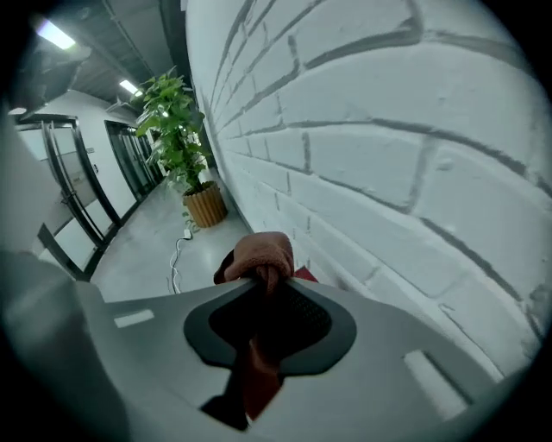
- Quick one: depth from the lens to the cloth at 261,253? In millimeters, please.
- 102mm
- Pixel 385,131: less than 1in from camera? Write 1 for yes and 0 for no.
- 0
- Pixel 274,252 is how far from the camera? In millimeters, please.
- 103mm
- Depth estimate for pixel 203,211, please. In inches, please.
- 45.1in
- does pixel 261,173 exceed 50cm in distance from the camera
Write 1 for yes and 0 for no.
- 0
